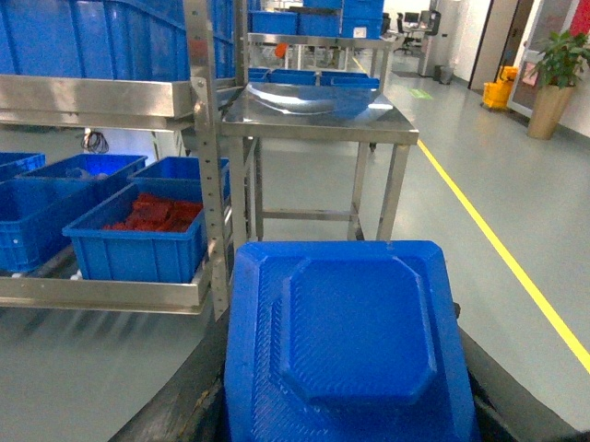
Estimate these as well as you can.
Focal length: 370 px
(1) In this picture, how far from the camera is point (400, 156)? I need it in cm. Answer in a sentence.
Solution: Point (400, 156) has a depth from the camera of 106.2 cm.
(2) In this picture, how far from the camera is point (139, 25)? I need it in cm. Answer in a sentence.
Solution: Point (139, 25) has a depth from the camera of 79.2 cm.
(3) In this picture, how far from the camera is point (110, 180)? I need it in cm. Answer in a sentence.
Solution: Point (110, 180) has a depth from the camera of 148.5 cm.
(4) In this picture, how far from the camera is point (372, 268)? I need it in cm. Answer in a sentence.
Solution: Point (372, 268) has a depth from the camera of 6.9 cm.
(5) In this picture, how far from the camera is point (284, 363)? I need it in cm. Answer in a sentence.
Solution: Point (284, 363) has a depth from the camera of 6.2 cm.
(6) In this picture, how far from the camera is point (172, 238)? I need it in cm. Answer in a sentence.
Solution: Point (172, 238) has a depth from the camera of 101.1 cm.
